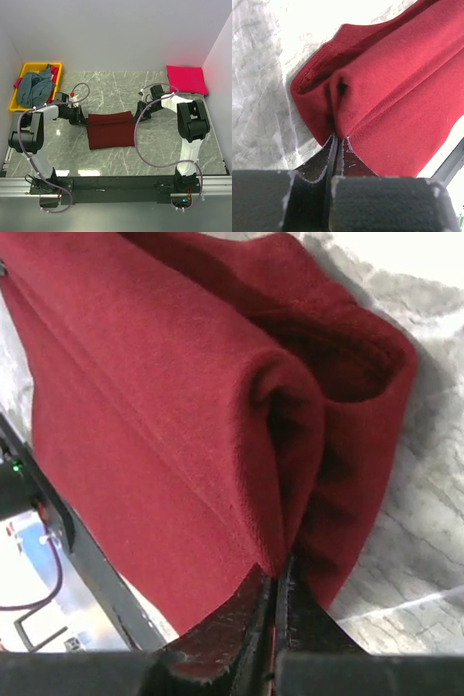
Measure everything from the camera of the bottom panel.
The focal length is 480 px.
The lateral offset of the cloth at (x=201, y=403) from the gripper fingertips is 0.020 m to the left.
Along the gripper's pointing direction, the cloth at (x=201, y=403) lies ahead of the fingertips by 0.022 m.
